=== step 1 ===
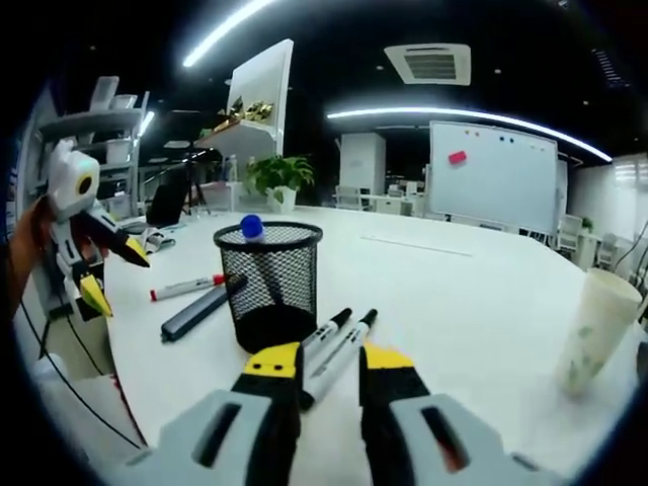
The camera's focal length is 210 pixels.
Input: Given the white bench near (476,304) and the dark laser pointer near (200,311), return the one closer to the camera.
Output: dark laser pointer
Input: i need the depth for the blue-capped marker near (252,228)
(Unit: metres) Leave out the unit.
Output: 0.122
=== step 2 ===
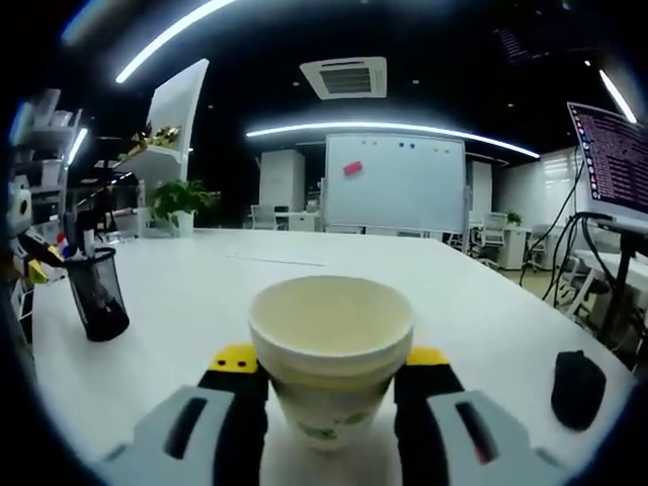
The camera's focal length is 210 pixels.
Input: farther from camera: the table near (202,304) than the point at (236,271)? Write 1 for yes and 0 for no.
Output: 0
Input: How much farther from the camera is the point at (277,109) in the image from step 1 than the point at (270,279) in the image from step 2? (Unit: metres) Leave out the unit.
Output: 0.785
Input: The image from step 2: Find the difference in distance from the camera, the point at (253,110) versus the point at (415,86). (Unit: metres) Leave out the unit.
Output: 0.850
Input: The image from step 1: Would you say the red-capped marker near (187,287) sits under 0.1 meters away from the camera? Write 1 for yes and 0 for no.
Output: 0
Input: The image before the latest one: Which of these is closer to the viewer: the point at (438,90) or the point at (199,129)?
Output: point at (199,129)
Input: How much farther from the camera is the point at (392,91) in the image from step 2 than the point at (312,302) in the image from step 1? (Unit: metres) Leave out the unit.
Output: 2.387
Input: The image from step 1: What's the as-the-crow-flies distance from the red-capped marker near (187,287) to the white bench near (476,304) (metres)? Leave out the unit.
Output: 0.387
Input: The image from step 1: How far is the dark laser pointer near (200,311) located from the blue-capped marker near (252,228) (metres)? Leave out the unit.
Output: 0.137
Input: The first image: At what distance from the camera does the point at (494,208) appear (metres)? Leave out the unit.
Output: 0.989
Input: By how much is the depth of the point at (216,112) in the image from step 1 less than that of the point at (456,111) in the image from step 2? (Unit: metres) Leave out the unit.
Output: 1.907
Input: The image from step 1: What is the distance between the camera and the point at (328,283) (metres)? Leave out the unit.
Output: 0.301
